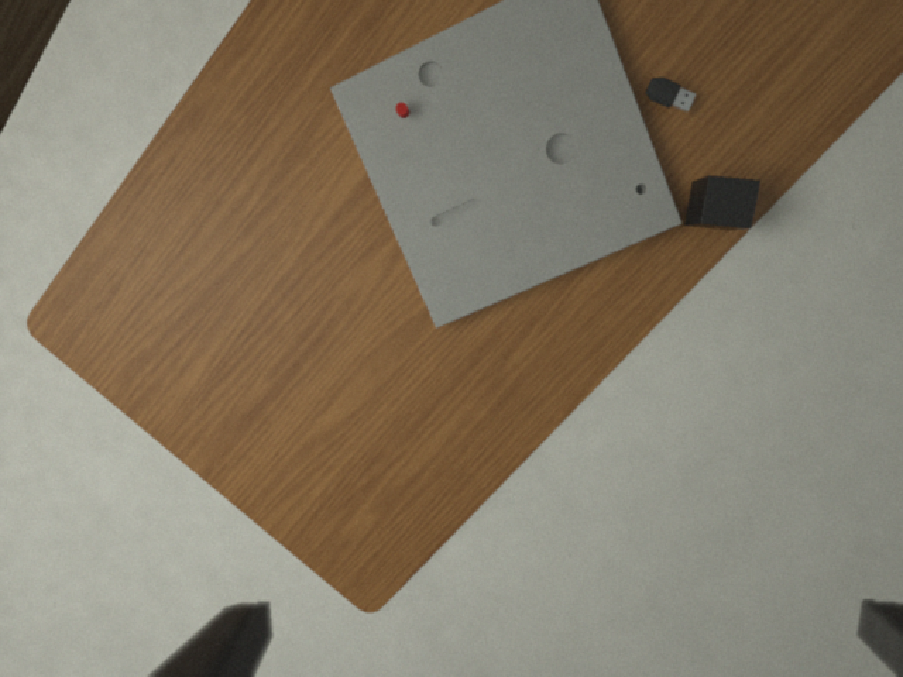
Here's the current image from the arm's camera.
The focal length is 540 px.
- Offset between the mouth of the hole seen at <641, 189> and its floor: 1.0 centimeters
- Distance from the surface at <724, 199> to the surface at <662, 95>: 8.4 centimeters
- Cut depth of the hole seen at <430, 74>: 0.5 centimeters
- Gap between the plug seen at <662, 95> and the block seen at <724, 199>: 4.7 centimeters
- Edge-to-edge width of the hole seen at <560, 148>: 2.1 centimeters
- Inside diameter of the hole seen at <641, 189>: 0.7 centimeters
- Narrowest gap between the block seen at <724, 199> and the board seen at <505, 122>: 0.6 centimeters
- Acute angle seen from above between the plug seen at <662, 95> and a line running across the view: 23°
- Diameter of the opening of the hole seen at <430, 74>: 1.7 centimeters
